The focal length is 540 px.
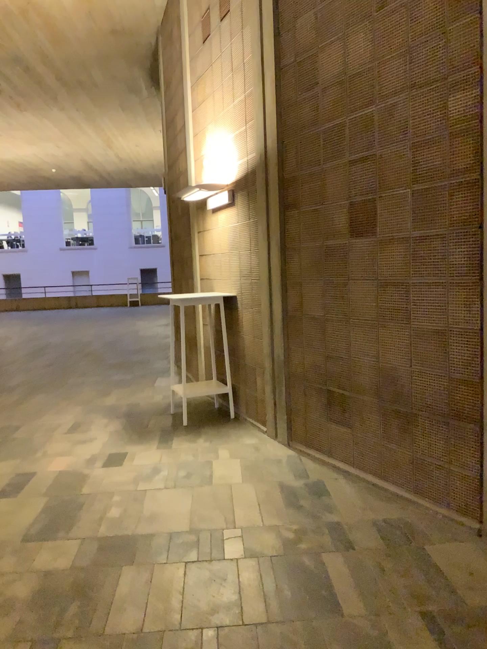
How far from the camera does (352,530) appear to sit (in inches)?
114

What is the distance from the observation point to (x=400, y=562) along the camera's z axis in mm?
2557

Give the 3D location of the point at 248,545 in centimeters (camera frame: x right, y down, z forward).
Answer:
(3, 116, 276)

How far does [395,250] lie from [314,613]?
1929mm

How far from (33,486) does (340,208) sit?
274 cm

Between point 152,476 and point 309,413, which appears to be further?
point 309,413

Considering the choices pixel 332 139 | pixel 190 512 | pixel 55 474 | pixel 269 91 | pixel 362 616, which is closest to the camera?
pixel 362 616

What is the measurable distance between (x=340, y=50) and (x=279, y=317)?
1.87 meters

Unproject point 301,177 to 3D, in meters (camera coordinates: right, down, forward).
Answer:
(0.42, -0.99, 3.83)

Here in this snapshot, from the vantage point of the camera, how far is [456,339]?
282 cm

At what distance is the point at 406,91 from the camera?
2.96 metres

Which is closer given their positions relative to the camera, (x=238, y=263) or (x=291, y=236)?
(x=291, y=236)

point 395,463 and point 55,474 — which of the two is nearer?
point 395,463

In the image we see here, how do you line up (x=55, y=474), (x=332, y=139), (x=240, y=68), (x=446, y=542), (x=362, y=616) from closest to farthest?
(x=362, y=616)
(x=446, y=542)
(x=332, y=139)
(x=55, y=474)
(x=240, y=68)

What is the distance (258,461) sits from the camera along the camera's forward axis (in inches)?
155

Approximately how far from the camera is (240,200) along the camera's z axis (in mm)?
4699

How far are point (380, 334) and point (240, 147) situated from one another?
224 centimetres

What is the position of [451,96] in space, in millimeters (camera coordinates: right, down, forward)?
(1049, -1110, 2713)

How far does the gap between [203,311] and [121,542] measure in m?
2.42

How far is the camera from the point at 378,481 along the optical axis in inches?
133

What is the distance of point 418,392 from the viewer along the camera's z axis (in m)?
3.06

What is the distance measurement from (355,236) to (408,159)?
1.94 ft

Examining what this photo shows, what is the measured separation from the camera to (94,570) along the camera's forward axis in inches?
101
